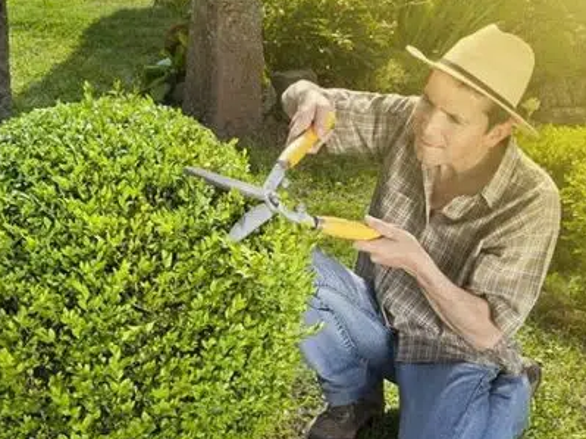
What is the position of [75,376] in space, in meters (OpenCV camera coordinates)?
(-0.53, 0.38, 2.56)

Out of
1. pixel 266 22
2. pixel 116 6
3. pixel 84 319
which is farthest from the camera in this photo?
pixel 116 6

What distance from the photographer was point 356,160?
7009mm

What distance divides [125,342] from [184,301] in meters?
0.18

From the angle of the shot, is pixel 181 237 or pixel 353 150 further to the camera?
pixel 353 150

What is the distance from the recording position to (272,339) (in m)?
2.78

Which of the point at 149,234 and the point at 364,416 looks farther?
the point at 364,416

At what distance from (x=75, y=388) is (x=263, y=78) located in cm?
473

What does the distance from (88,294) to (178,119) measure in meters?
0.72

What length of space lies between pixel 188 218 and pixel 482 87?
3.14 ft

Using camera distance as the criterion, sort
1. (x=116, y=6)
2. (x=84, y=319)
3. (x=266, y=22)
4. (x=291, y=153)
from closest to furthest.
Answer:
(x=84, y=319) < (x=291, y=153) < (x=266, y=22) < (x=116, y=6)

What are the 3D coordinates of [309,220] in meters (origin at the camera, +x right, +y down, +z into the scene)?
(0.04, 0.00, 2.78)

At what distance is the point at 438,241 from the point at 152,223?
114 centimetres

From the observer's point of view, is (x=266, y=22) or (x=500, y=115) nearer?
(x=500, y=115)

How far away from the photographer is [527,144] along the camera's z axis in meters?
6.23

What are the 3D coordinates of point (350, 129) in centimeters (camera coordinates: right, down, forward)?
(20, -31, 370)

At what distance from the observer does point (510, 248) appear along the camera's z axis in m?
3.12

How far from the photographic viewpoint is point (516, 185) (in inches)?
128

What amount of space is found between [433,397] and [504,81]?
1.02 metres

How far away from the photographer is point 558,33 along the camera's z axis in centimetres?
865

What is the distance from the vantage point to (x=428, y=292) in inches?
119

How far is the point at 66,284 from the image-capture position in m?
2.53

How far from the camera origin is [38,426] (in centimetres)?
264
